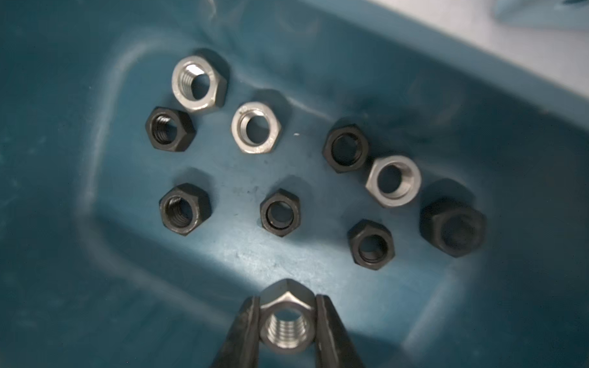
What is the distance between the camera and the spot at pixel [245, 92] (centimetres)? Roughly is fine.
12
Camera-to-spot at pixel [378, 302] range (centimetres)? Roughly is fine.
13
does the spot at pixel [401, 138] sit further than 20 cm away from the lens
No
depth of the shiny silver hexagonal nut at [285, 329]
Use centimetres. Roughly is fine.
10
